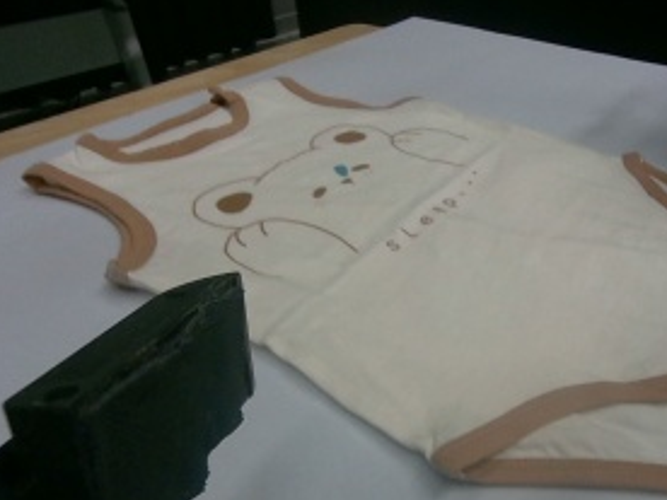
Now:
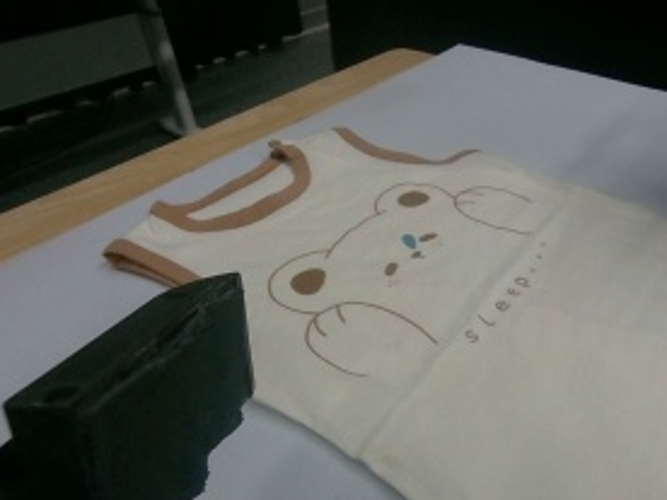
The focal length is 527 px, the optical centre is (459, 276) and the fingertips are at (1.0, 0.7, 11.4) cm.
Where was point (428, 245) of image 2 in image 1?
[360, 173]
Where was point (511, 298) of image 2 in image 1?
[436, 215]
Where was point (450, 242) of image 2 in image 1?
[382, 171]
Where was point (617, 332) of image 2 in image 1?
[540, 241]
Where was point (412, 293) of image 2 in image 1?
[337, 212]
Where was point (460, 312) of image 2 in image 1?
[384, 226]
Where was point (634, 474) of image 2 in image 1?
[541, 356]
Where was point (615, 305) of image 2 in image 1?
[540, 220]
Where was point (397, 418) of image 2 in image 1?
[306, 310]
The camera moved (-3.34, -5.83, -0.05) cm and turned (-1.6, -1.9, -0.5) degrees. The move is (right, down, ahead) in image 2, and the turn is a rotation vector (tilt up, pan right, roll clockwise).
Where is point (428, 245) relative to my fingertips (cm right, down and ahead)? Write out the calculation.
Same point in image 1: (360, 173)
Lens distortion: small
With the camera's turn undone = (360, 173) rotated by (1.6, 1.9, 0.5) degrees = (378, 157)
Shift in y = 157 - 245 = -88 px
Pixels from centre = 157 - 276 = -119 px
Depth = (focal length * move down - pixels from centre * move ahead) / shift = (527 * (-5.83) - (-119) * (-0.05)) / (-88) = (-3072.41 - 5.95) / (-88) = -3078.36 / (-88) = 35.0 cm
Right of the camera = (x - centre x) * depth / focal length = (428 - 459) * 35.0 / 527 = -2.1 cm
Down from the camera = (y - centre y) * depth / focal length = (245 - 276) * 35.0 / 527 = -2.1 cm
Offset = (right, down, depth) - fingertips = (-2.1, -2.1, 35.0) - (1.0, 0.7, 11.4) = (-3.1, -2.8, 23.6) cm
Is that point where the fingertips would close? no
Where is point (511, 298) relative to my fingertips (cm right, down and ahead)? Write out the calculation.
Same point in image 1: (436, 215)
Lens distortion: small
With the camera's turn undone = (436, 215) rotated by (1.6, 1.9, 0.5) degrees = (454, 200)
Shift in y = 200 - 298 = -98 px
Pixels from centre = 200 - 276 = -76 px
Depth = (focal length * move down - pixels from centre * move ahead) / shift = (527 * (-5.83) - (-76) * (-0.05)) / (-98) = (-3072.41 - 3.8) / (-98) = -3076.21 / (-98) = 31.4 cm
Right of the camera = (x - centre x) * depth / focal length = (511 - 459) * 31.4 / 527 = 3.1 cm
Down from the camera = (y - centre y) * depth / focal length = (298 - 276) * 31.4 / 527 = 1.3 cm
Offset = (right, down, depth) - fingertips = (3.1, 1.3, 31.4) - (1.0, 0.7, 11.4) = (2.1, 0.6, 20.0) cm
Is that point where the fingertips would close? no
